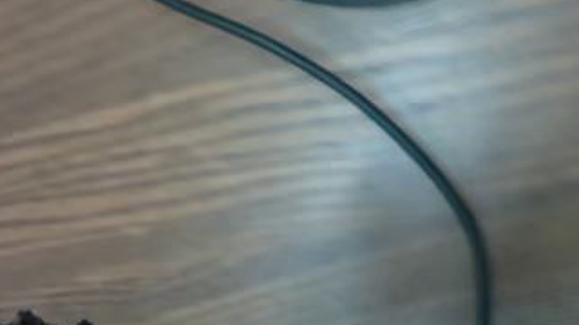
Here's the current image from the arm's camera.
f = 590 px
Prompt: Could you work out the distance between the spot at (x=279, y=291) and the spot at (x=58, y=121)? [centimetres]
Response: 12.2 cm

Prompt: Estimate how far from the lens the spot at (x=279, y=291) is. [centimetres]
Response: 24.2 cm

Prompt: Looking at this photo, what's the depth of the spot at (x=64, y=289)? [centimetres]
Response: 27.0 cm

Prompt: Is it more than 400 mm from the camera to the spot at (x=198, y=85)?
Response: nope

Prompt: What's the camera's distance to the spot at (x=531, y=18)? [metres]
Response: 0.208 m

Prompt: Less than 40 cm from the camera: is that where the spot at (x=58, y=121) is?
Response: yep

